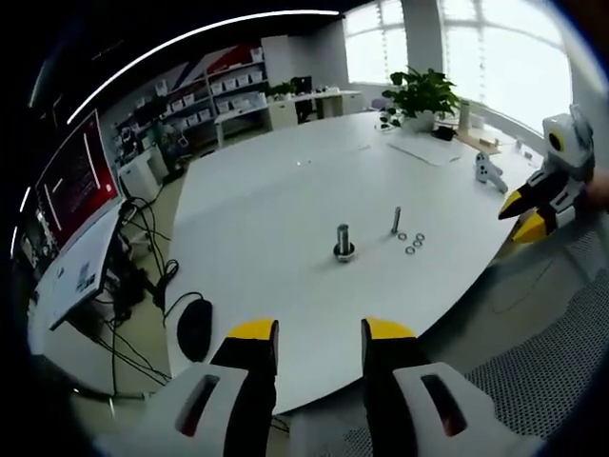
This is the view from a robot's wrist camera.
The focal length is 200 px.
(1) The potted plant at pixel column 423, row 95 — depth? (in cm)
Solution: 67.7 cm
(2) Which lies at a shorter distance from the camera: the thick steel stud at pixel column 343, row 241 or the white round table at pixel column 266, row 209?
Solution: the thick steel stud
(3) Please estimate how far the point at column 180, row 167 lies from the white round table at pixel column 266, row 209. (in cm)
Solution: 369.8 cm
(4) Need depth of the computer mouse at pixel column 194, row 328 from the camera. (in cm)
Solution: 24.6 cm
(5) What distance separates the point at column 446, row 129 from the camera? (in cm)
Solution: 74.6 cm
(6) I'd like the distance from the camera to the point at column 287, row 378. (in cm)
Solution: 21.3 cm
